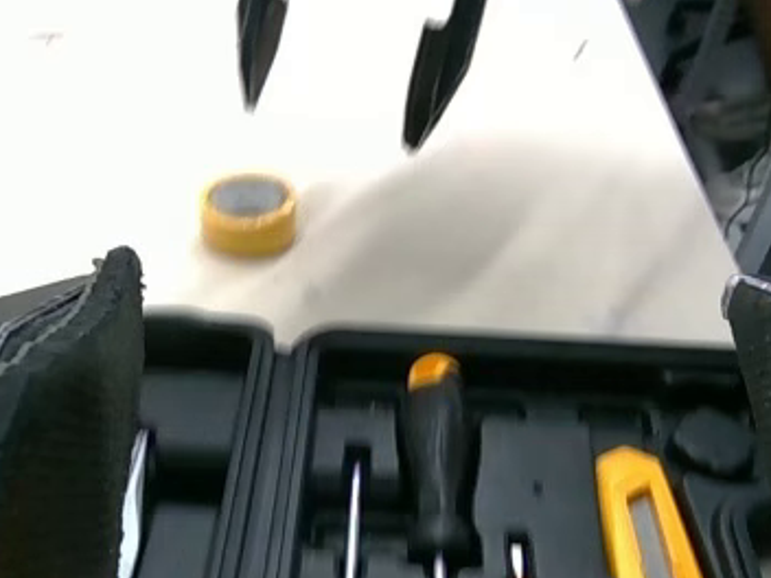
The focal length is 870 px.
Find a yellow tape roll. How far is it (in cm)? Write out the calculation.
Pixel: (250, 209)
Endpoints: (202, 215), (294, 215)
Size in pixels = 294 - 202 = 92 px
True size: about 4.4 cm
Depth = focal length * true size / size in pixels = 870 * 4.4 / 92 = 41.6 cm
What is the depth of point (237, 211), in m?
0.417
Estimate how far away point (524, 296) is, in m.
0.404
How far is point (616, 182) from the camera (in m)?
0.497
